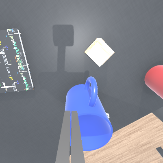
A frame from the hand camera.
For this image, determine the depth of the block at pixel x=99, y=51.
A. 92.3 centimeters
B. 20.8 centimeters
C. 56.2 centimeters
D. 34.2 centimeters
B.
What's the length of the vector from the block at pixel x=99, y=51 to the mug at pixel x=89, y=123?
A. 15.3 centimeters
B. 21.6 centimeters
A.
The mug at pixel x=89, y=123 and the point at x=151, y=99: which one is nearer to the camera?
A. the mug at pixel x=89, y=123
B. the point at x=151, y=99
A.
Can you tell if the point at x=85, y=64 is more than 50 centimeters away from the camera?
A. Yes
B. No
B.
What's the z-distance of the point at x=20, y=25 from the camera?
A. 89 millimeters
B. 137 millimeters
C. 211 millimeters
C.
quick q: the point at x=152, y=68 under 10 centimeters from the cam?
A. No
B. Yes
A.
